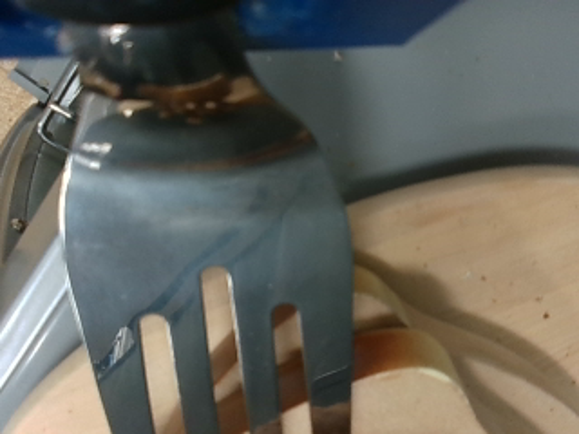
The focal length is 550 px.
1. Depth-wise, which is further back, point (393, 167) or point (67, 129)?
point (67, 129)
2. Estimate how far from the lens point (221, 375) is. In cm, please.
11.7
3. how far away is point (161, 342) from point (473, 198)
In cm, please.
7.8
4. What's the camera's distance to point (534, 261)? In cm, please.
13.3
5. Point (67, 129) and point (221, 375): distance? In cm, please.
16.9
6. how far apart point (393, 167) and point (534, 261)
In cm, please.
4.0
